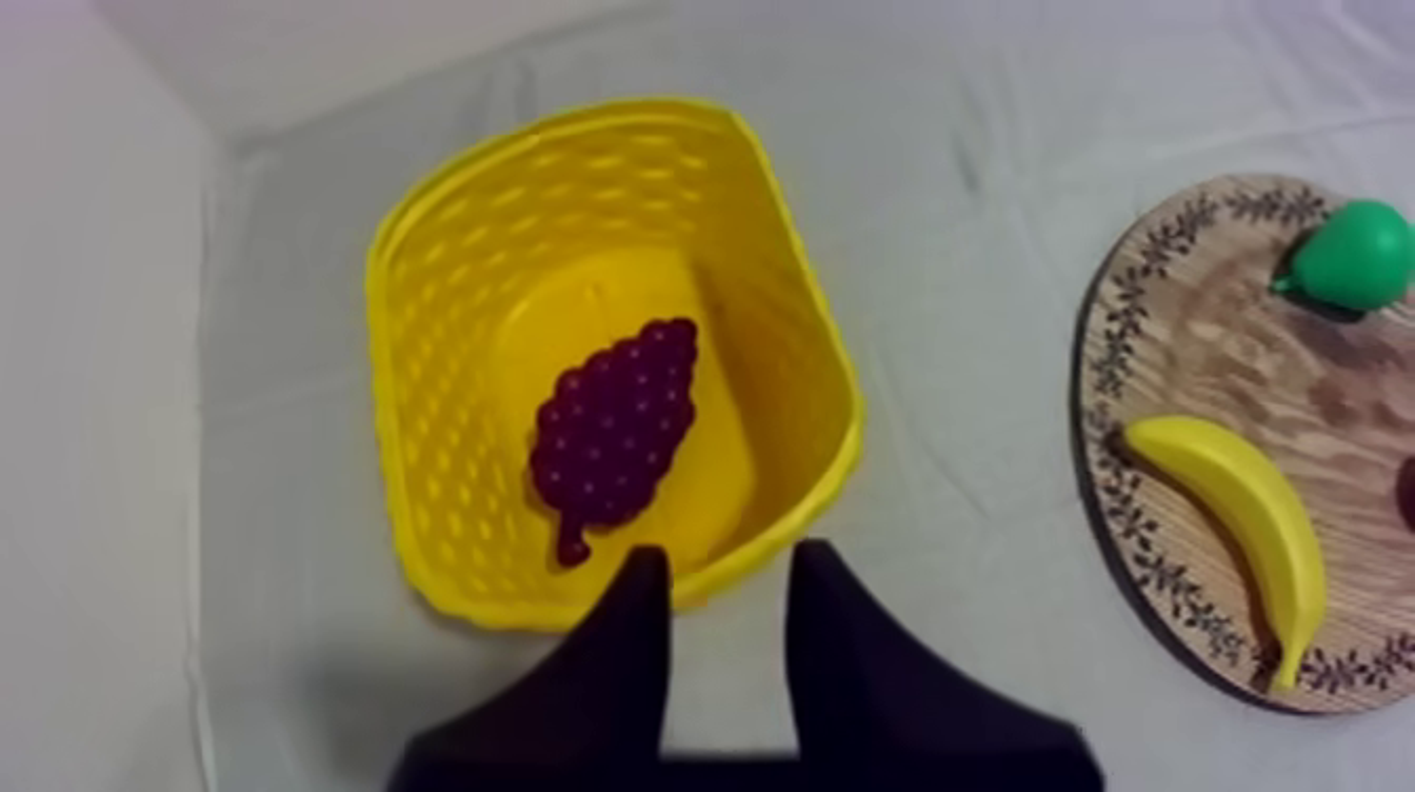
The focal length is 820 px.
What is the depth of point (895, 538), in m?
0.395
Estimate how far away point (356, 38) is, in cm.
51.4
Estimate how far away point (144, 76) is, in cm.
46.5
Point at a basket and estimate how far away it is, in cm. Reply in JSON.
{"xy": [432, 253], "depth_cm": 39.7}
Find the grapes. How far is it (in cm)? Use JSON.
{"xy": [615, 422], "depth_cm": 38.5}
